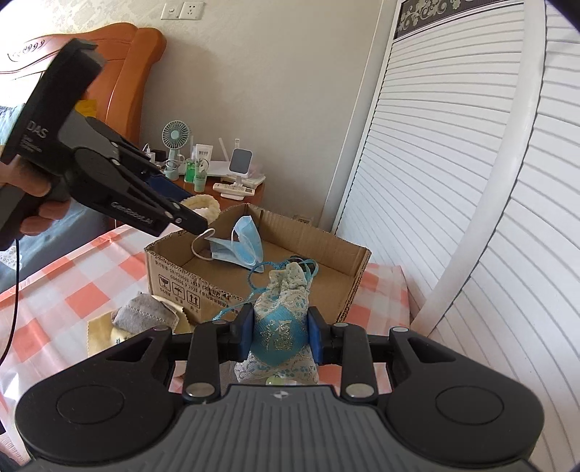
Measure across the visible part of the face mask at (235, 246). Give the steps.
Real span ≈ 10.3 cm
Edge pixels: (202, 259), (260, 237)
Apparent span = √((260 - 202)² + (259 - 237)²) = 62 px
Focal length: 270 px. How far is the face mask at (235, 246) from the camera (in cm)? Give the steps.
Distance from the camera = focal length · real span / apparent span = 270 · 10.3 / 62 = 44.9 cm
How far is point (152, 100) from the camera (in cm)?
90.2
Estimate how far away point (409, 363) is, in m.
0.065
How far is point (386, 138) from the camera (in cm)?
76.0
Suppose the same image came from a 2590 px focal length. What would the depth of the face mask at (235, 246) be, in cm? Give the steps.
Distance from the camera = focal length · real span / apparent span = 2590 · 10.3 / 62 = 430.3 cm
